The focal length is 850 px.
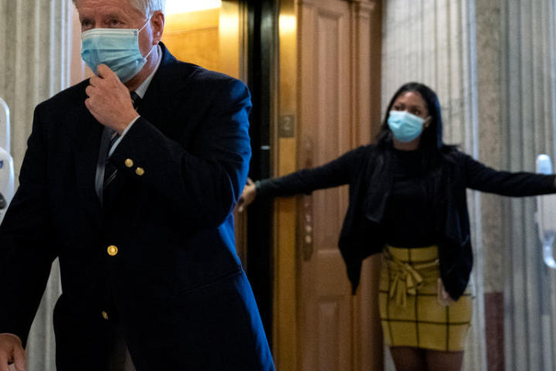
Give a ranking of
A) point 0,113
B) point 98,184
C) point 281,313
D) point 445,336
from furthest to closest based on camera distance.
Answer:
point 281,313
point 445,336
point 0,113
point 98,184

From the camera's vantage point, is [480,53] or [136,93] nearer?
[136,93]

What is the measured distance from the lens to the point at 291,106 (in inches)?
168

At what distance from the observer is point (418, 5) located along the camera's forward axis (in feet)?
15.6

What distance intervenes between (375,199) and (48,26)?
156cm

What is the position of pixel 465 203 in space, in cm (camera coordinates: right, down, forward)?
(82, 8, 373)

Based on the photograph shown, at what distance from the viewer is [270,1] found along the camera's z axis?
4.39m

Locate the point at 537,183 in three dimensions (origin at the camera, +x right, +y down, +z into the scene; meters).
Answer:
(1.16, -0.01, 3.84)

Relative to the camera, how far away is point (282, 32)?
4345mm

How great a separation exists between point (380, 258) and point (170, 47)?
1.59 meters

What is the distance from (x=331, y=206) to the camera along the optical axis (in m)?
4.45

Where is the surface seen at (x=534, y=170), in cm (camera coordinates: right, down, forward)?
(151, -9, 506)

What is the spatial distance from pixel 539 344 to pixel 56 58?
3367 mm

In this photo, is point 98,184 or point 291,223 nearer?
point 98,184

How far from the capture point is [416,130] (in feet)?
12.3

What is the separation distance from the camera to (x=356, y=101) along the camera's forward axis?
15.0 feet

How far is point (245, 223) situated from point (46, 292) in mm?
1603

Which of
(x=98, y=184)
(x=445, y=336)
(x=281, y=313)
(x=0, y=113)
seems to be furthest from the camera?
(x=281, y=313)

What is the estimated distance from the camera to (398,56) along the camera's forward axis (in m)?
4.75

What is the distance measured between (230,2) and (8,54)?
1.74m

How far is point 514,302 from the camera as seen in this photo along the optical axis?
16.4 feet

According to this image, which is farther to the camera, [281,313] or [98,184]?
[281,313]

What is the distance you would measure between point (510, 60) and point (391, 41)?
82 cm
